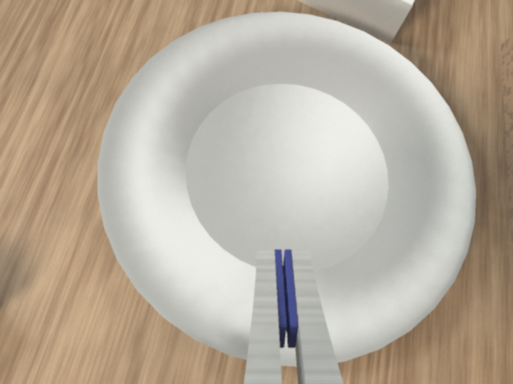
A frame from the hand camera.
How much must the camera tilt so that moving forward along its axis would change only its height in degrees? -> ~20 degrees
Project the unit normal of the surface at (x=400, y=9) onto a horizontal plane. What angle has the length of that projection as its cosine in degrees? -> ~0 degrees
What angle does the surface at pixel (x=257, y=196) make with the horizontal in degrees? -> ~0 degrees
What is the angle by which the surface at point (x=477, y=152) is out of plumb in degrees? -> ~90 degrees
